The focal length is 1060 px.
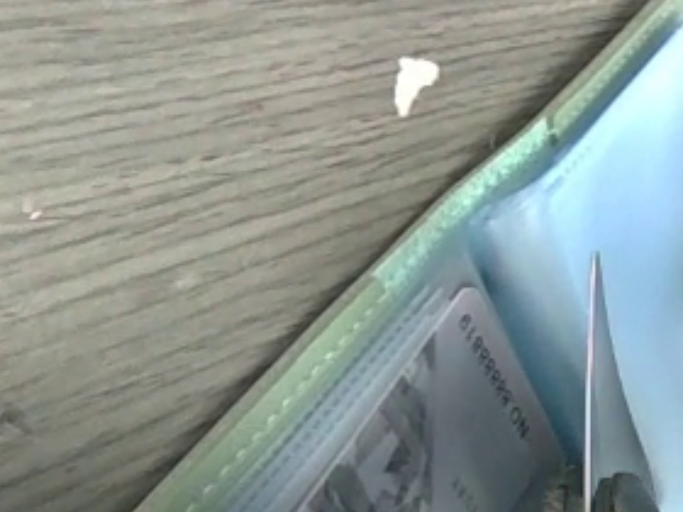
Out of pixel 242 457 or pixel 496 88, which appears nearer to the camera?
pixel 242 457

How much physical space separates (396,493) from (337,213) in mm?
39

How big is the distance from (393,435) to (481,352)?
22 mm

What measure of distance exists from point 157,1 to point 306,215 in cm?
3.1

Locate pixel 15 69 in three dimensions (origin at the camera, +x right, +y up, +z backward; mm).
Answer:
(-31, 18, -116)

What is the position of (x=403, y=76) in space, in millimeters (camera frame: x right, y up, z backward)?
(10, 25, -154)

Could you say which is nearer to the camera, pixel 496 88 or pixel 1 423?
pixel 1 423

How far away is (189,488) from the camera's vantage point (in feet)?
0.42

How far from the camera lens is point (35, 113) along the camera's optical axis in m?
0.12

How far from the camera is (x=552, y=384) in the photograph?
16.8 cm

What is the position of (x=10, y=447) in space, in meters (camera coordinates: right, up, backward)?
(-0.033, -0.020, -0.116)

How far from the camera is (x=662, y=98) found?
0.603 feet

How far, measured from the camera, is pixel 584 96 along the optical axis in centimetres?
17.9

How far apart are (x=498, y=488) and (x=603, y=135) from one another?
0.199 ft

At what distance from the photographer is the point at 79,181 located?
12.1 centimetres

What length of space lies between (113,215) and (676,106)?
108mm

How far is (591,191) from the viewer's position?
170 millimetres

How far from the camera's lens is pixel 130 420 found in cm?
12.5

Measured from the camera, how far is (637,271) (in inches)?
7.19
